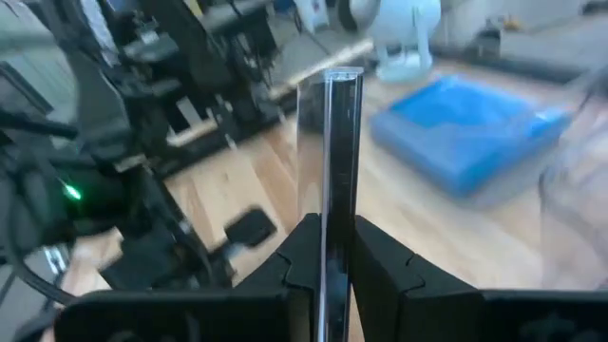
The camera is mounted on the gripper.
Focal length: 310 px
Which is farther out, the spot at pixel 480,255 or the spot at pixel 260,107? spot at pixel 260,107
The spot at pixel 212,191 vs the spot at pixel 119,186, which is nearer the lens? spot at pixel 119,186
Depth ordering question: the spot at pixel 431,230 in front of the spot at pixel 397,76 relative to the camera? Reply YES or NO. YES.
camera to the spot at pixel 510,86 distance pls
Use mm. 436
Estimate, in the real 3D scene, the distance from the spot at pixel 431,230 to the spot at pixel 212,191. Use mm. 333
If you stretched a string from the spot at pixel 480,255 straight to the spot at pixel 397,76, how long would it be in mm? 385
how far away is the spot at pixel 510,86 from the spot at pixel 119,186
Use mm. 499
